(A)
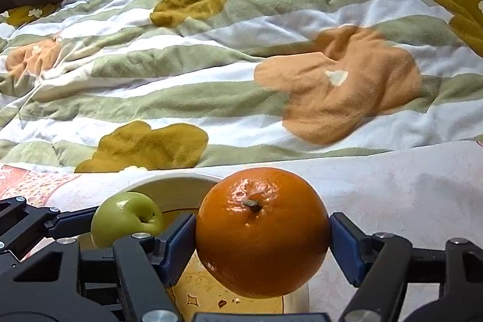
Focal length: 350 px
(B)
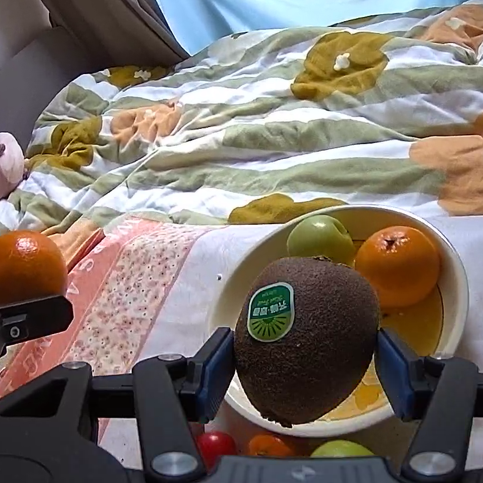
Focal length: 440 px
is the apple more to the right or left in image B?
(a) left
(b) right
(b) right
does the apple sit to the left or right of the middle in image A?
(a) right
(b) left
(b) left
